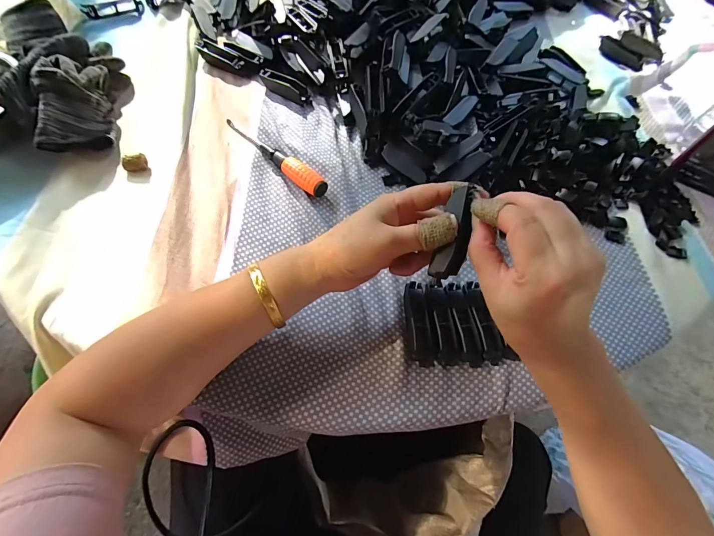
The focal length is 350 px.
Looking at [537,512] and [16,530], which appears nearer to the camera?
[16,530]

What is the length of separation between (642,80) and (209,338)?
640 mm

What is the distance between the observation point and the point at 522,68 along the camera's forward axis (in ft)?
1.572

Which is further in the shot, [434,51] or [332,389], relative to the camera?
[434,51]

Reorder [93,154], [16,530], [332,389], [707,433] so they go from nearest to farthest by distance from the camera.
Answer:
1. [16,530]
2. [332,389]
3. [93,154]
4. [707,433]

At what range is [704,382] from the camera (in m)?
1.146

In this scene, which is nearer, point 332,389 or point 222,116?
point 332,389

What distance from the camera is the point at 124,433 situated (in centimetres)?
25.0

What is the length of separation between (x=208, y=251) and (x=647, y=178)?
0.476m

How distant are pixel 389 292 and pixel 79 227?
1.045 feet

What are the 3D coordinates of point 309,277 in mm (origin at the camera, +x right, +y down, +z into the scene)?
(-35, 8, 257)

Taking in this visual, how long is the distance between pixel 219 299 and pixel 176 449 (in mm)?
186

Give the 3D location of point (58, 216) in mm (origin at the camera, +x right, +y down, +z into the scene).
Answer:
(-309, -53, 367)

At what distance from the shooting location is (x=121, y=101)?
43.6 cm

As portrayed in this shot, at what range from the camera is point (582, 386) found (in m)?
0.231

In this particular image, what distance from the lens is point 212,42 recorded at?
0.479m

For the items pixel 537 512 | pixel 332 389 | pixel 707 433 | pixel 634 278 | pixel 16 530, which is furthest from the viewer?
pixel 707 433

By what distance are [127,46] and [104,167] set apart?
0.663 ft

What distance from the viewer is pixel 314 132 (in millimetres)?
424

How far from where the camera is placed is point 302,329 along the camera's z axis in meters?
0.317

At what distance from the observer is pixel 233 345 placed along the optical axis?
0.272 meters

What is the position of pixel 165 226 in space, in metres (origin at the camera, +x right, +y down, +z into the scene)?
(-0.188, -0.040, 0.349)

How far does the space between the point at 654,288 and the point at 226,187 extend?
0.451 metres
